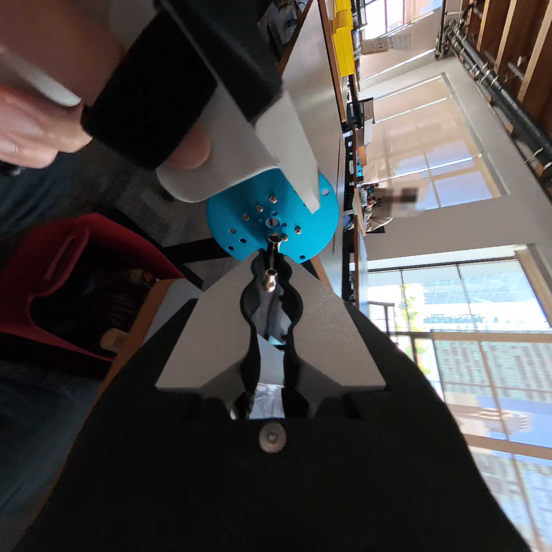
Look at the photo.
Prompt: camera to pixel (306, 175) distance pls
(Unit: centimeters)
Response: 10.5 cm

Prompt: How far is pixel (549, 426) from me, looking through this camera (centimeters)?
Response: 247.7 cm

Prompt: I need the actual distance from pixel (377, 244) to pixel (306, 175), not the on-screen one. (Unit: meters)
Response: 4.443 m

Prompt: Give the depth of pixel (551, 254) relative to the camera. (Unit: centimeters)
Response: 301.4 cm

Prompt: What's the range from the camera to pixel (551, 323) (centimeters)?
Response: 273.5 cm

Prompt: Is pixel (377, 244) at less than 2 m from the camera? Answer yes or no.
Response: No

